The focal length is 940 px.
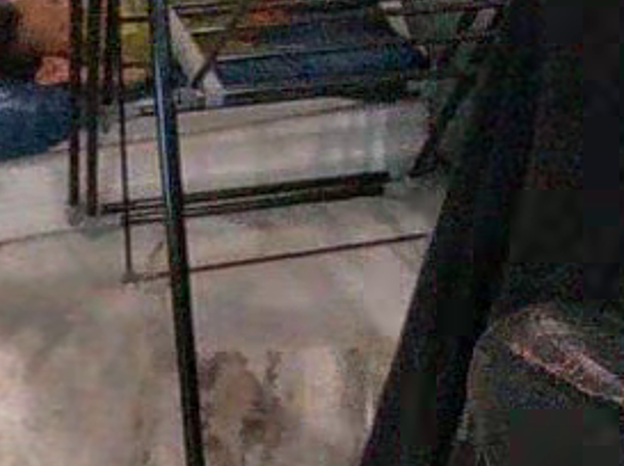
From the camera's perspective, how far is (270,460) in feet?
3.394

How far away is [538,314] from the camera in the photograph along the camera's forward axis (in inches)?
4.09

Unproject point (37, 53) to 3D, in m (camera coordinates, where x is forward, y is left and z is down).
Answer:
(1.300, 0.391, -0.258)

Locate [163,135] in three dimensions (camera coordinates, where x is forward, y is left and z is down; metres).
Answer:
(0.738, 0.119, -0.077)

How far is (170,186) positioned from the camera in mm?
748

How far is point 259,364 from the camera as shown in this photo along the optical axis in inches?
45.47

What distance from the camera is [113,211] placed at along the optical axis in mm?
1290

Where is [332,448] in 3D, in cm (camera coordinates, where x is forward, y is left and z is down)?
(105.6, -2.2, 24.5)

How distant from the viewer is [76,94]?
3.707 ft

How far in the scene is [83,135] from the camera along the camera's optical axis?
119.9cm

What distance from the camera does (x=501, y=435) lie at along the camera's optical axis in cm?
10.0

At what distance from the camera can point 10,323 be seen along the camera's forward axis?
1.179 m
